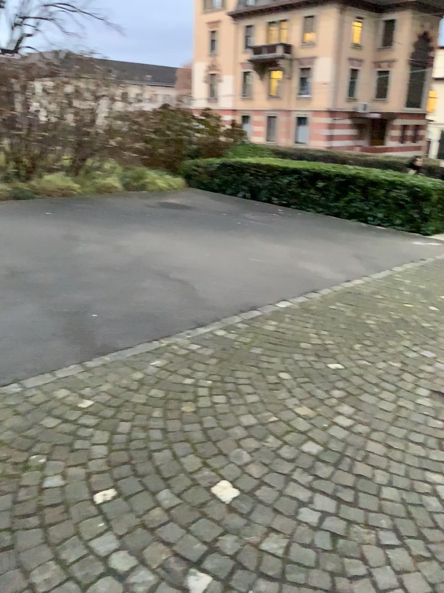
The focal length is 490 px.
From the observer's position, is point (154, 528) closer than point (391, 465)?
Yes

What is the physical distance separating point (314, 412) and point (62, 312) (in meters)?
2.22

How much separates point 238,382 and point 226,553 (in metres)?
1.26

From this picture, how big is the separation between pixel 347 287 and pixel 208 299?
145cm

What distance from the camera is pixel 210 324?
384cm

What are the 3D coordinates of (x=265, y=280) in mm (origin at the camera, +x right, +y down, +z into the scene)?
(451, -97, 4934)

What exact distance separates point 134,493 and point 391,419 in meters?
1.45

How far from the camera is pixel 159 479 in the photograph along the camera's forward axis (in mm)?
2162

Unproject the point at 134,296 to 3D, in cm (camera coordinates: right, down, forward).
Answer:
(-77, 6, 434)

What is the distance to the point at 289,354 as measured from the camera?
11.1 ft

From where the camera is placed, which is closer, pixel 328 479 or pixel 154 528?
pixel 154 528

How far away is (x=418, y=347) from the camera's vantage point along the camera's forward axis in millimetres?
3605

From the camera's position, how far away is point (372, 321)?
4.03m

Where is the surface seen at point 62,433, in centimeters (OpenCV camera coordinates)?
(-79, 71, 244)

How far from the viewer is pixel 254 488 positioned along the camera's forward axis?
7.02ft

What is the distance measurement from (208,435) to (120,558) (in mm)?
808

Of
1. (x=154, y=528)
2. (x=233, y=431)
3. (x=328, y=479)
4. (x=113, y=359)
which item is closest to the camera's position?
(x=154, y=528)

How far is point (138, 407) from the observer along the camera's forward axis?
8.82ft

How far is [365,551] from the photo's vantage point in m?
1.84

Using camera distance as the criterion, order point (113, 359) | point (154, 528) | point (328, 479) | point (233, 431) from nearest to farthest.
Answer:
point (154, 528)
point (328, 479)
point (233, 431)
point (113, 359)

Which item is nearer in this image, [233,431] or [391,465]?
[391,465]

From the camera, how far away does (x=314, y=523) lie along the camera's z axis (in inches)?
77.3

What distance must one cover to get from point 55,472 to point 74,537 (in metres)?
0.39
